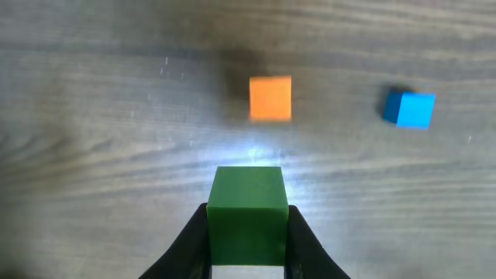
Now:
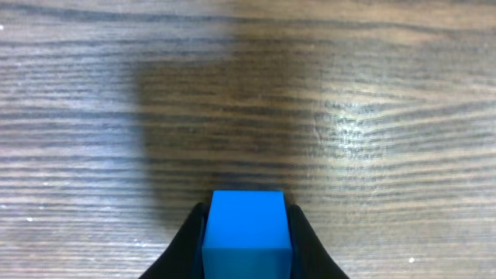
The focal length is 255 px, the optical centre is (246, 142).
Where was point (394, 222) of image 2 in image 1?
[462, 115]
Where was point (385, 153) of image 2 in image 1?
[458, 80]
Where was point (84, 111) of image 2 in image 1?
[345, 54]
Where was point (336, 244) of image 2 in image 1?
[435, 126]
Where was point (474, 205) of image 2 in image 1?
out of view
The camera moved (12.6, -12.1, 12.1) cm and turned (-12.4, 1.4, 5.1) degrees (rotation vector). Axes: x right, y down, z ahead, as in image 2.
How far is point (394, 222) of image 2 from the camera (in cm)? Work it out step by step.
Match in image 1: (462, 115)
Lens distortion: small
With the camera's turn undone = (462, 115) rotated by (12.4, -1.4, -5.1) degrees = (457, 38)
Shift in y = 38 − 222 = -184 px
Pixels from centre = 38 − 142 = -104 px
Depth = (focal length × move down − pixels from centre × move ahead) ÷ shift = (255 × (-12.1) − (-104) × 12.1) ÷ (-184) = (-3085.5 − (-1258.4)) ÷ (-184) = -1827.1 ÷ (-184) = 9.9 cm
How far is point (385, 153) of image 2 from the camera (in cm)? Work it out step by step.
Match in image 1: (458, 80)
Lens distortion: small
With the camera's turn undone = (458, 80) rotated by (12.4, -1.4, -5.1) degrees = (457, -1)
Shift in y = -1 − 153 = -154 px
Pixels from centre = -1 − 142 = -143 px
Depth = (focal length × move down − pixels from centre × move ahead) ÷ shift = (255 × (-12.1) − (-143) × 12.1) ÷ (-154) = (-3085.5 − (-1730.3)) ÷ (-154) = -1355.2 ÷ (-154) = 8.8 cm
